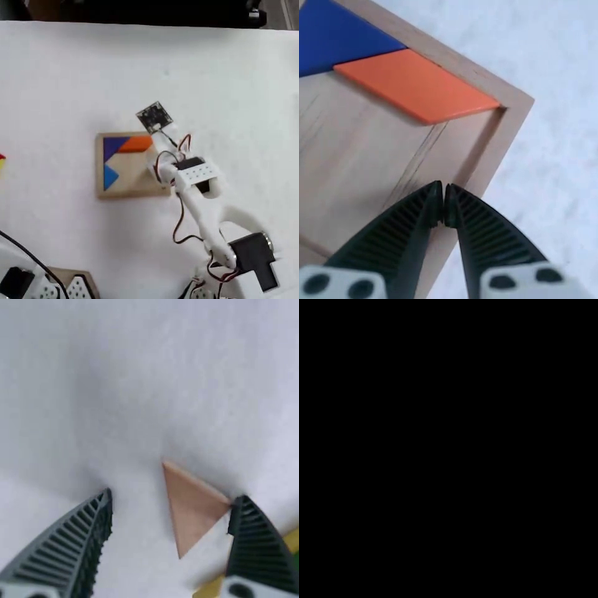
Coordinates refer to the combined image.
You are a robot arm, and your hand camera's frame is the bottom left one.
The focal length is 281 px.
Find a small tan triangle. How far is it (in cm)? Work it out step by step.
Location: (194, 507)
Edge pixels: (169, 510), (230, 500)
Size in the image = √((230 − 169)² + (510 − 500)²) = 62 px
Actual size ≈ 2.4 cm
Distance from the camera = focal length × actual size ÷ size in the image = 281 × 2.4 ÷ 62 = 10.9 cm
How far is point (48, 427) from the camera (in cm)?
10.2
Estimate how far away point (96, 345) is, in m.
0.09
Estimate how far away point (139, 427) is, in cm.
10.1
